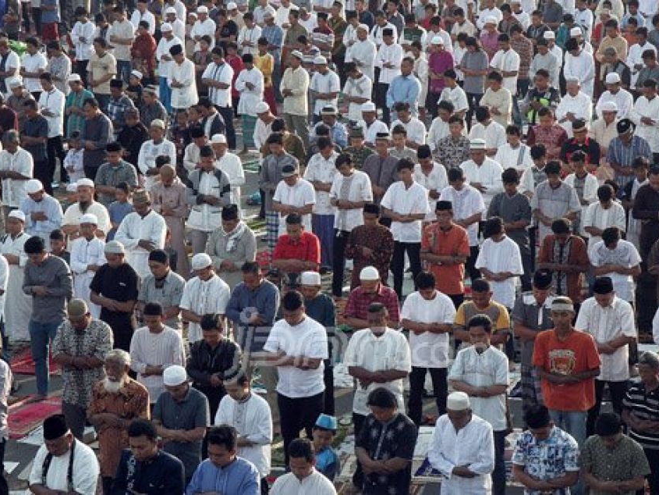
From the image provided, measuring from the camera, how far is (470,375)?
15780mm

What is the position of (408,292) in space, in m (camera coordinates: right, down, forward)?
(0.94, 0.54, 21.88)

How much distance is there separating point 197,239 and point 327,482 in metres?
8.26

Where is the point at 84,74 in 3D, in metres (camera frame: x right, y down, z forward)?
(-4.25, -3.00, 31.77)

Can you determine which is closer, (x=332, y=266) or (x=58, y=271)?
(x=58, y=271)

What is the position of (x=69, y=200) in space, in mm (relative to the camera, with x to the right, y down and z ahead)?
(-3183, -577, 22365)

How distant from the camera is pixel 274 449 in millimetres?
17401

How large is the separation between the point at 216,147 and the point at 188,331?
3.63 meters

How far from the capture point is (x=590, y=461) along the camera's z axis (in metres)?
14.2

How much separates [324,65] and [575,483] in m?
14.3

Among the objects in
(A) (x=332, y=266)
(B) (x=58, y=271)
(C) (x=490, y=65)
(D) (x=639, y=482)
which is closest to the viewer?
(D) (x=639, y=482)

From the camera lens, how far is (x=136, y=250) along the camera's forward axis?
20129 mm

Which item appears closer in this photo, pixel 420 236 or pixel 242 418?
pixel 242 418

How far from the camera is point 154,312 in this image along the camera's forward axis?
16636 mm

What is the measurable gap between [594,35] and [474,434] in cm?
1844

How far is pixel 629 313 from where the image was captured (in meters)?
16.7

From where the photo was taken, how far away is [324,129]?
23.5 metres

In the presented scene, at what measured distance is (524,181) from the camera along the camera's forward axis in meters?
21.6

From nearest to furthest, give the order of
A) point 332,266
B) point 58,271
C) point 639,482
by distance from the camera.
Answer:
1. point 639,482
2. point 58,271
3. point 332,266

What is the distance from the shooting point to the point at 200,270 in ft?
58.8

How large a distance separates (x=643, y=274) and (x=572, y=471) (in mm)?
6381

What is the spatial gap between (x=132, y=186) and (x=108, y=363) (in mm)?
6494

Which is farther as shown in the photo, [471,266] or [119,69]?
[119,69]
